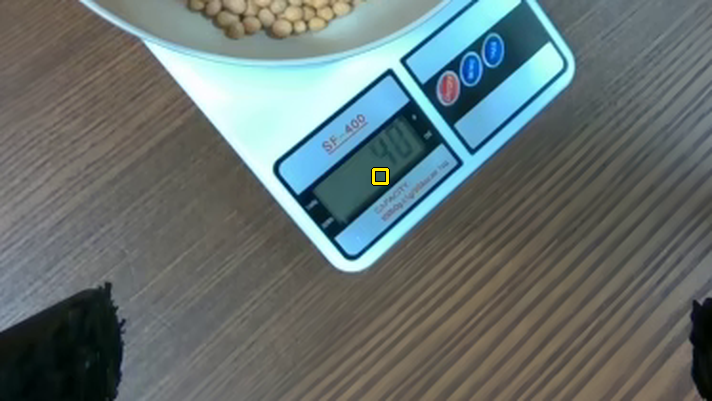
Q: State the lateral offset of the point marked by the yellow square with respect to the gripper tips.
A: left 0.7 in
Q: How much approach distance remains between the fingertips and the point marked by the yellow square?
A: around 6.4 in
